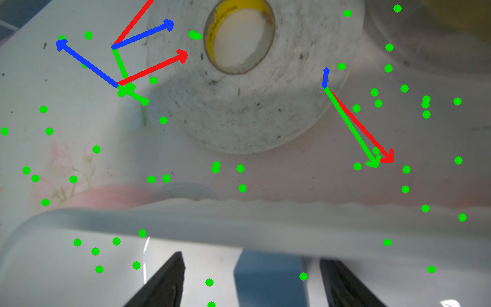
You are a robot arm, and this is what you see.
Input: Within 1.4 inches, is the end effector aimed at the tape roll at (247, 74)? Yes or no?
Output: no
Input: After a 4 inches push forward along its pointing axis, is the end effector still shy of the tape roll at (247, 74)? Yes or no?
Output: no
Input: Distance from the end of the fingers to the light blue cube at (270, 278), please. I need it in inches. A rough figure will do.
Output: 1
